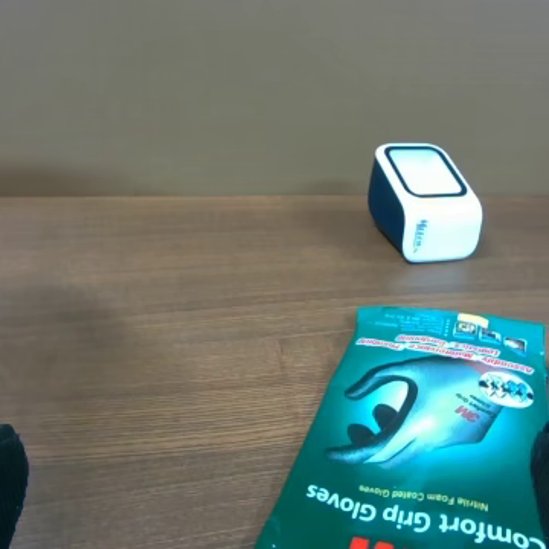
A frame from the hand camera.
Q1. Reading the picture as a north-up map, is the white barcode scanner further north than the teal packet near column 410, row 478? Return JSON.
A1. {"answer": "yes"}

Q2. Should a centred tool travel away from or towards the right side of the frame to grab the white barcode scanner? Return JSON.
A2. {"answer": "towards"}

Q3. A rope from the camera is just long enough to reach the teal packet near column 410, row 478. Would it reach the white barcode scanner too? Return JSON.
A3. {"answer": "no"}

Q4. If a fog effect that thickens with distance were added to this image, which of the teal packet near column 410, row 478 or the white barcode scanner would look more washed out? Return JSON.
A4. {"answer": "the white barcode scanner"}

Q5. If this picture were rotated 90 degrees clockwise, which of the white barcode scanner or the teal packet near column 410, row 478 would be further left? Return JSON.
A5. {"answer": "the teal packet"}

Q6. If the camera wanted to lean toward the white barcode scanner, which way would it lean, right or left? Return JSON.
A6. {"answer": "right"}

